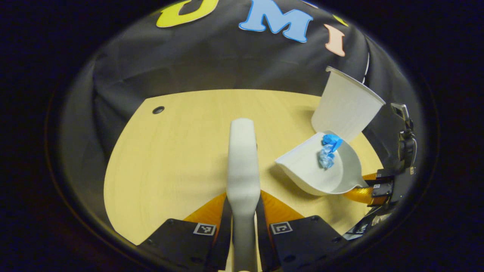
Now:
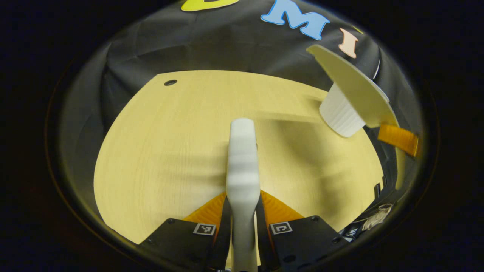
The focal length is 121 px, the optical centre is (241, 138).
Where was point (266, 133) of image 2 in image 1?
hidden
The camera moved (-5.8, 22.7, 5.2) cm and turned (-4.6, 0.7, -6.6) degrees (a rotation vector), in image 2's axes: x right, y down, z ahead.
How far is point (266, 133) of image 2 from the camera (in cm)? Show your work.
Same point in image 1: hidden, so can't triangulate
Estimated depth ≈ 28.6 cm
